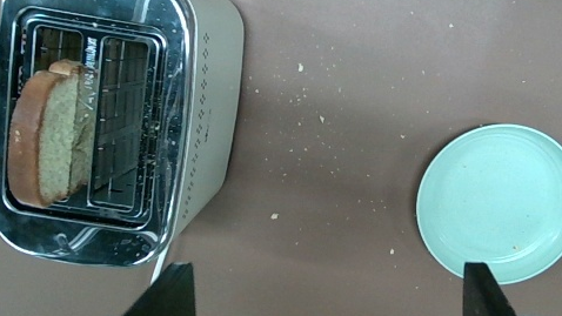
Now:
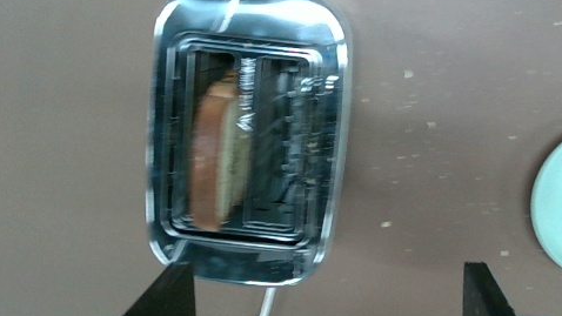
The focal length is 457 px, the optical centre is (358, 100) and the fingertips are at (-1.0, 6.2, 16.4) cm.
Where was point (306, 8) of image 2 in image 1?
out of view
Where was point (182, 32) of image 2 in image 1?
[26, 7]
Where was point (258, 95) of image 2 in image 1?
[106, 76]
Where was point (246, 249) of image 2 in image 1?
[85, 228]
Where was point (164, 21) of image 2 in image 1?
out of view
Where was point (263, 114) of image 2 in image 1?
[127, 96]
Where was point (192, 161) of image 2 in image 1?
[12, 134]
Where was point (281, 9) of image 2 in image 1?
out of view
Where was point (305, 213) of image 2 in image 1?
[147, 195]
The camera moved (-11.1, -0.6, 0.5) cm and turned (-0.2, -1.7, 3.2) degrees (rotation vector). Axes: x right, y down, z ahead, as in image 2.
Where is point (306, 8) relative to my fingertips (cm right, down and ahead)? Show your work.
Same point in image 1: out of view, so can't triangulate
Depth by eye ≈ 34.2 cm
Right of the camera = (x - centre x) · depth / focal length = (306 - 358) · 34.2 / 457 = -3.9 cm
Down from the camera = (y - centre y) · depth / focal length = (8 - 100) · 34.2 / 457 = -6.9 cm
Offset = (right, down, depth) - fingertips = (-3.9, -6.9, 34.2) - (-1.0, 6.2, 16.4) = (-2.9, -13.1, 17.8) cm
Between the fingers? no
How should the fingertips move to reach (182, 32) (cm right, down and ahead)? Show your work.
Same point in image 1: (26, 7)
Lens distortion: small
Corrected for the turn = (26, 7) rotated by (0.2, 1.7, -3.2) degrees = (42, 25)
Parallax in x = 42 - 182 = -140 px
Pixels from centre = 42 - 358 = -316 px
Depth = (focal length · move right - pixels from centre · move ahead) / parallax = (457 · (-11.1) - (-316) · 0.5) / (-140) = (-5072.7 - (-158)) / (-140) = -4914.7 / (-140) = 35.1 cm
Right of the camera = (x - centre x) · depth / focal length = (182 - 358) · 35.1 / 457 = -13.5 cm
Down from the camera = (y - centre y) · depth / focal length = (32 - 100) · 35.1 / 457 = -5.2 cm
Offset = (right, down, depth) - fingertips = (-13.5, -5.2, 35.1) - (-1.0, 6.2, 16.4) = (-12.5, -11.4, 18.7) cm
Between the fingers? no
